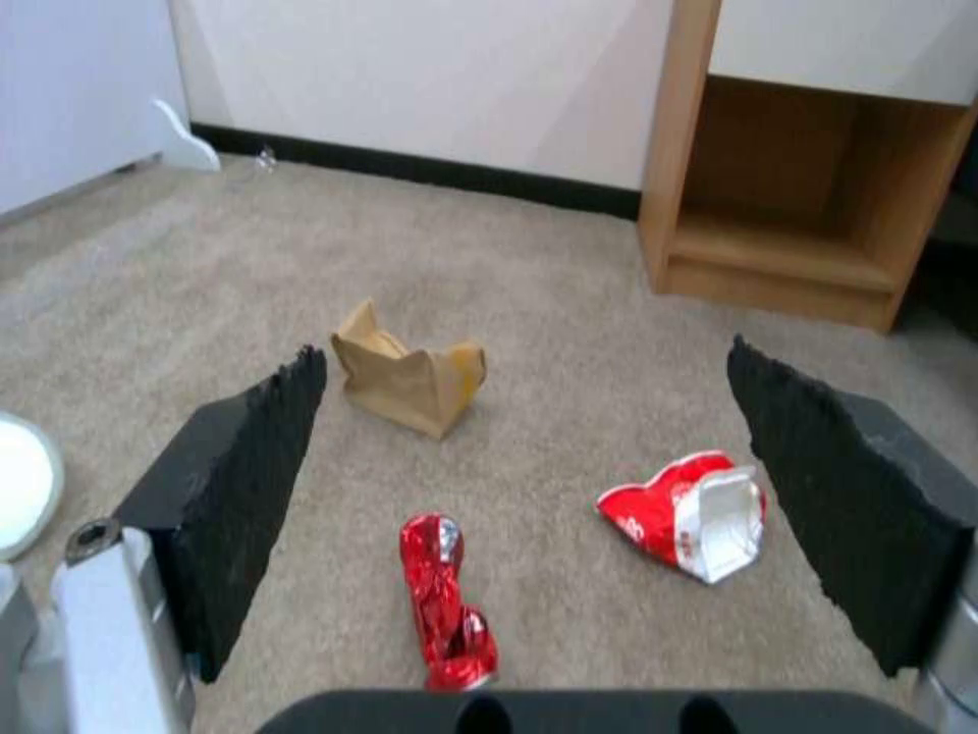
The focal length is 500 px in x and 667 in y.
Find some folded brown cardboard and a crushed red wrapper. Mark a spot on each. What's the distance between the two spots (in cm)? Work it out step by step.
Folded brown cardboard: at (409, 377), depth ≈ 54.6 cm
Crushed red wrapper: at (445, 600), depth ≈ 37.2 cm
Difference in the image plane ≈ 13.5 cm
Depth difference = 54.6 - 37.2 = 17.4 cm
Straight-line distance = sqrt(difference in the image plane^2 + depth difference^2) = sqrt(13.5^2 + 17.4^2) = 22.0 cm
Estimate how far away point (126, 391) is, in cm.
59.1
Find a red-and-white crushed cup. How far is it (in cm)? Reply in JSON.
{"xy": [693, 515], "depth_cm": 44.4}
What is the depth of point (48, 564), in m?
0.424
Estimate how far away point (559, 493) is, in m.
0.536
